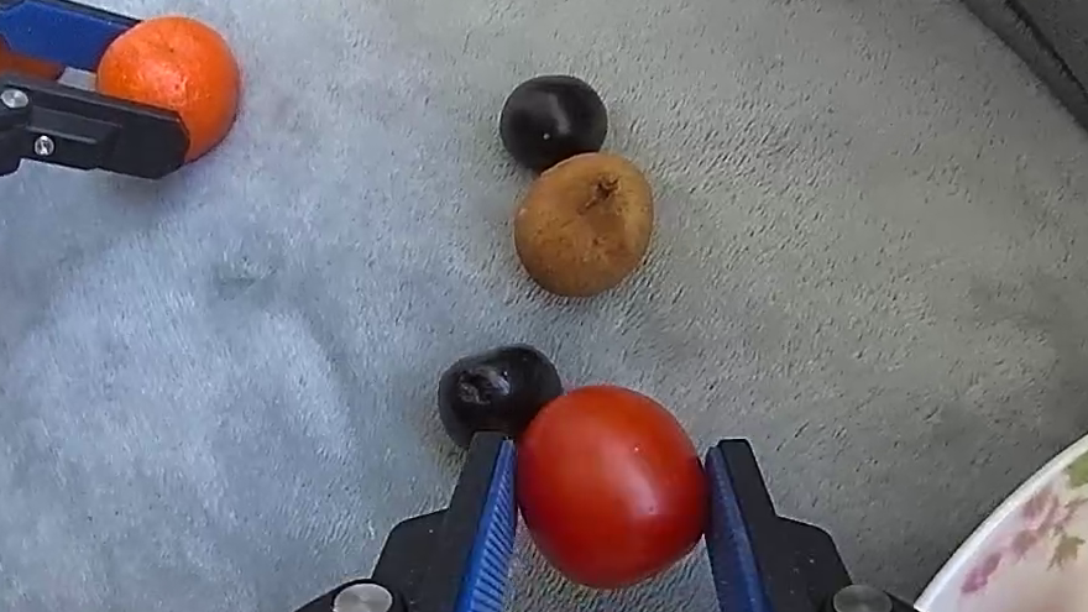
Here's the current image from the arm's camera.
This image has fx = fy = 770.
Operator: If this photo were mirrored horizontally, would the whole orange fruit located at column 167, row 63 appear to the right or left of the small red tomato located at column 607, row 470?
Robot: right
Operator: Trading the positions of the whole orange fruit located at column 167, row 63 and the brown fruit located at column 586, row 214, which of them, the brown fruit located at column 586, row 214 or the whole orange fruit located at column 167, row 63, moves to the left?
Robot: the brown fruit
Operator: If the camera's view of one object were obstructed by the other after lining them up, which would be getting obstructed, the whole orange fruit located at column 167, row 63 or the small red tomato located at column 607, row 470?
Robot: the whole orange fruit
